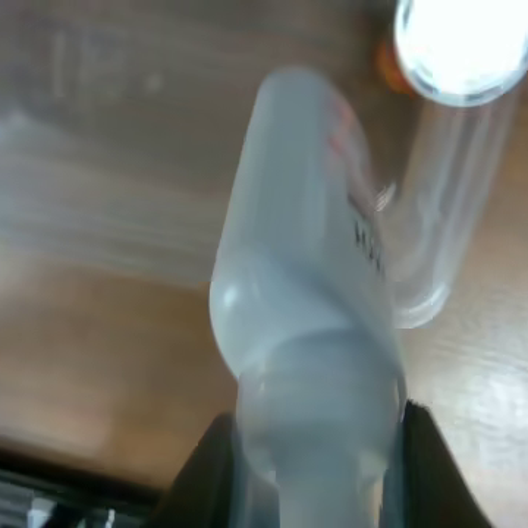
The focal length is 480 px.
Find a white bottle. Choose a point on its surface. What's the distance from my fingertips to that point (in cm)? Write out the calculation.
Where the fingertips would meet: at (286, 437), depth ≈ 9.5 cm
White bottle: at (299, 295), depth ≈ 8.7 cm
Forward = object depth − fingertip depth = 8.7 − 9.5 = -0.8 cm
Right of the fingertips ≈ 0.2 cm
Down from the fingertips ≈ -2.9 cm
Straight-line distance = √(forward² + right² + down²) = √((-0.8)² + 0.2² + (-2.9)²) = 3.0 cm
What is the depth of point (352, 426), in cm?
7.5
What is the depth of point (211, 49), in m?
0.261
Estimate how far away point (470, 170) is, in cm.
26.4
